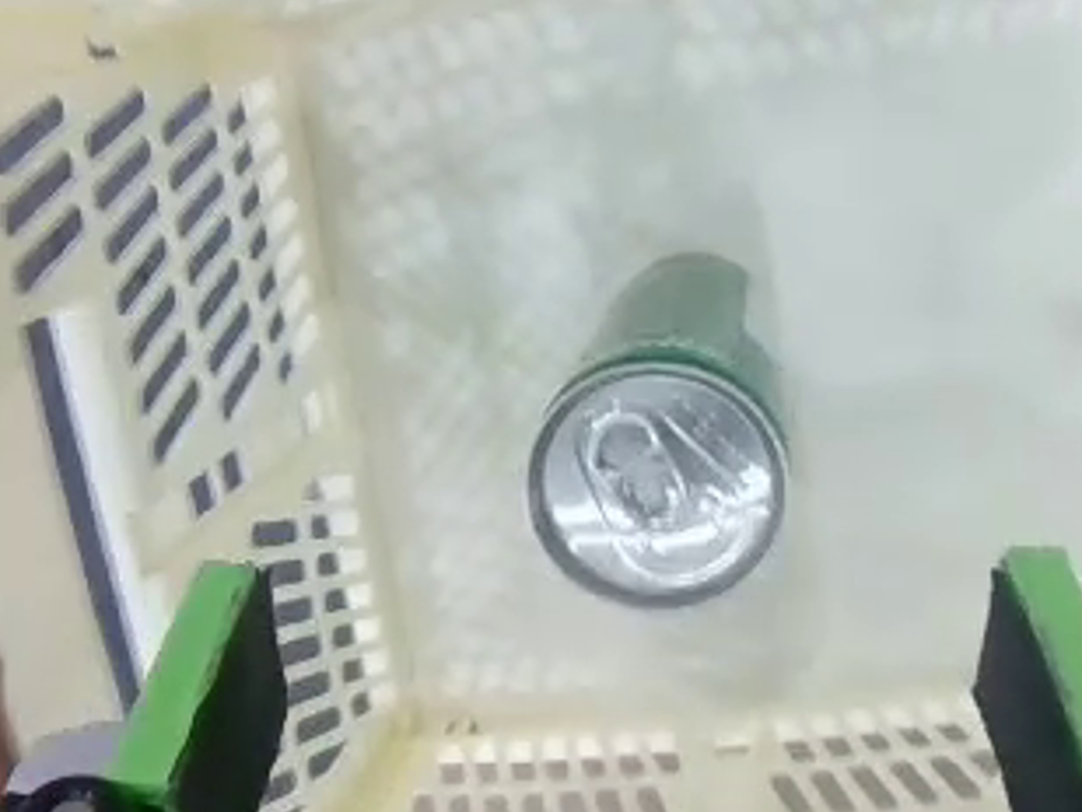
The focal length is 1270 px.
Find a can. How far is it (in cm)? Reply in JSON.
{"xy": [660, 456], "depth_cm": 23.8}
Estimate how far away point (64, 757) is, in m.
0.100
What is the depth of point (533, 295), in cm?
37.2
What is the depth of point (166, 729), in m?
0.105
